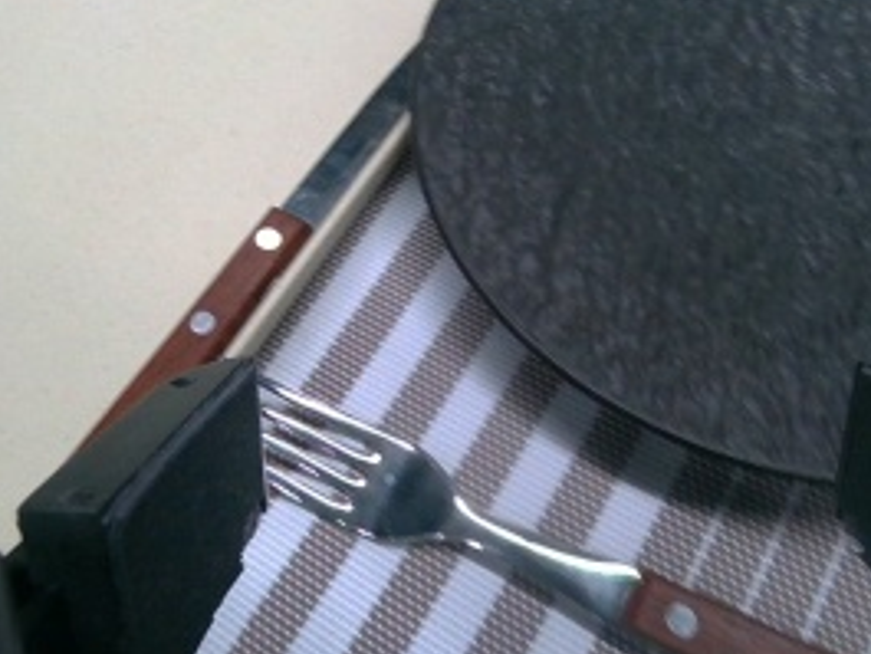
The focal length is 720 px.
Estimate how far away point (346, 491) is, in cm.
16.9
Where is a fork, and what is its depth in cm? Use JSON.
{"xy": [346, 471], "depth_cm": 17.0}
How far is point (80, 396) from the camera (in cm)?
18.6
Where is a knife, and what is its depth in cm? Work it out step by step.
Location: (264, 277)
Endpoints: (244, 243), (301, 288)
Size in pixels = √((301 - 244)² + (288 - 243)²) = 73 px
Physical size ≈ 1.8 cm
Distance = focal length × physical size / size in pixels = 720 × 1.8 / 73 = 17.8 cm
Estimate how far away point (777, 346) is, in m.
0.16
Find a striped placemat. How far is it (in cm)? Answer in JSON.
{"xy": [373, 645], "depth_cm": 15.6}
